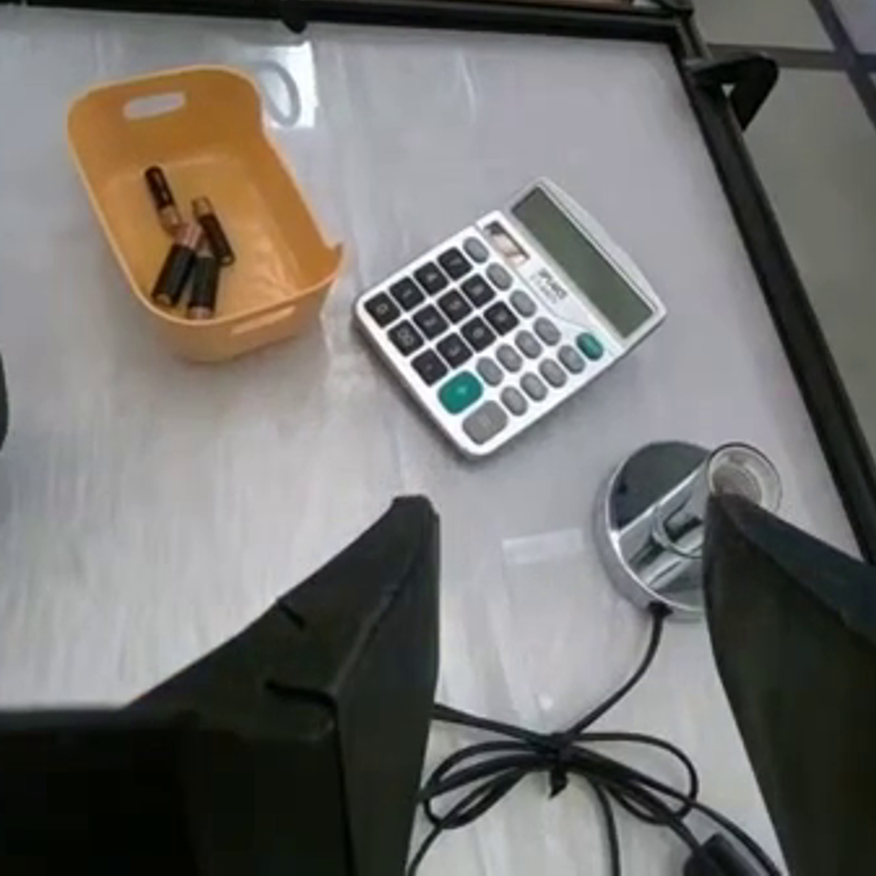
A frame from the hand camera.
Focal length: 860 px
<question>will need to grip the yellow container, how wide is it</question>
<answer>4.1 inches</answer>
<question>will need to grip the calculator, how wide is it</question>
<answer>5.8 inches</answer>
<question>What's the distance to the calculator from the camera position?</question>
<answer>19.4 inches</answer>
